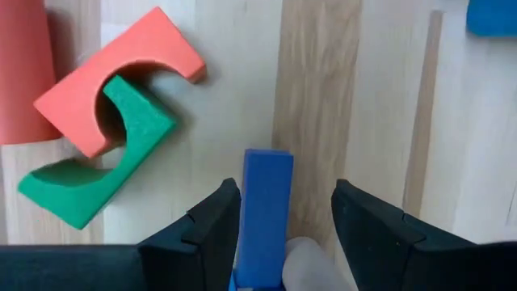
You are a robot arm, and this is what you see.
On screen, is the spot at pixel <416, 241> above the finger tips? No.
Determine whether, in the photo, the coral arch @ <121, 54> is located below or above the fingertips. In the photo, the coral arch @ <121, 54> is above the fingertips.
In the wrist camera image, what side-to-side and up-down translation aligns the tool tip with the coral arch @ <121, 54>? For the TCP to aim directly at the coral arch @ <121, 54>, the required in-plane correction is 6.4 cm left and 5.5 cm up.
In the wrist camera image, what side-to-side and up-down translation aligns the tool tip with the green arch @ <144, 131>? For the TCP to aim directly at the green arch @ <144, 131>, the required in-plane correction is 5.7 cm left and 2.6 cm up.
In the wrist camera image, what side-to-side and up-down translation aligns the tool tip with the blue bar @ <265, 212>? For the TCP to aim directly at the blue bar @ <265, 212>, the required in-plane correction is 0.8 cm left and 2.3 cm down.
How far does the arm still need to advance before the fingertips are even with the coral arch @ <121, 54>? The approach-axis offset between the TCP and the coral arch @ <121, 54> is 0.9 cm.
